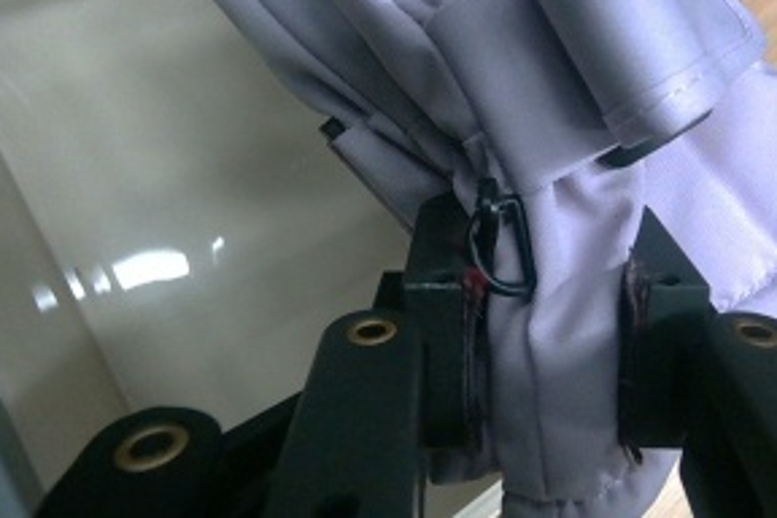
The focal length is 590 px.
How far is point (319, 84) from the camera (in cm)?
10.9
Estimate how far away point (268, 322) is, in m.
0.201
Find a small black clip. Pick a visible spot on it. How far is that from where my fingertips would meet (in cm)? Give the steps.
Where the fingertips would meet: at (524, 260), depth ~ 11.4 cm
Small black clip: at (500, 209), depth ~ 8.8 cm
Forward = object depth - fingertip depth = 8.8 - 11.4 = -2.6 cm
Right of the fingertips ~ -0.6 cm
Down from the fingertips ~ -0.9 cm
Total distance = sqrt(forward**2 + right**2 + down**2) = sqrt((-2.6)**2 + (-0.6)**2 + (-0.9)**2) = 2.8 cm
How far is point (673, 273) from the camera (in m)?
0.079
